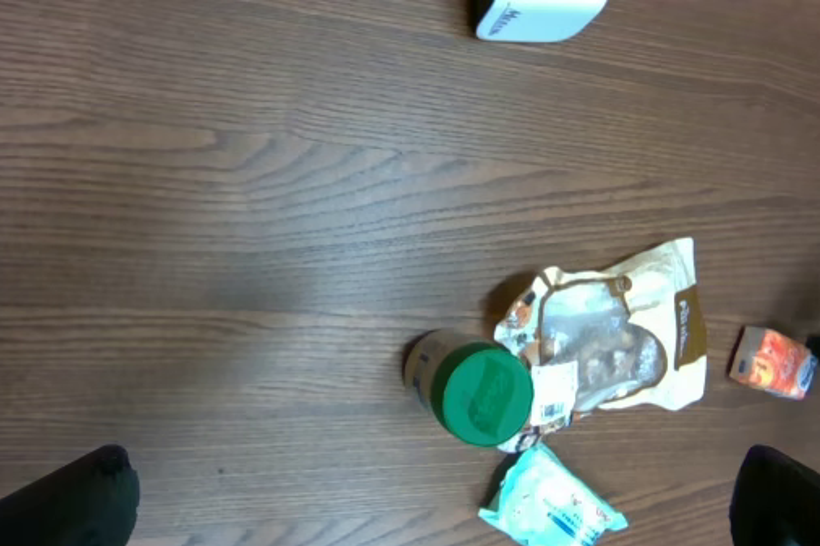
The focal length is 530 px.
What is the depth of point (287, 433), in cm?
38.7
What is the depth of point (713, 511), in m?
0.518
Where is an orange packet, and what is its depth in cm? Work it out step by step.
Pixel: (775, 362)
Endpoints: (765, 389), (783, 336)
Span in pixels = sqrt((783 - 765)^2 + (389 - 336)^2) = 56 px
True span: about 5.3 cm
Distance from the camera = focal length * true span / span in pixels = 530 * 5.3 / 56 = 50.2 cm
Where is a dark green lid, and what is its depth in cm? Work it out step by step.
Pixel: (483, 394)
Endpoints: (438, 372), (527, 417)
Span in pixels = sqrt((527 - 438)^2 + (417 - 372)^2) = 100 px
True span: about 6.6 cm
Distance from the camera = focal length * true span / span in pixels = 530 * 6.6 / 100 = 35.0 cm
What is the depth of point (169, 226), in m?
0.352
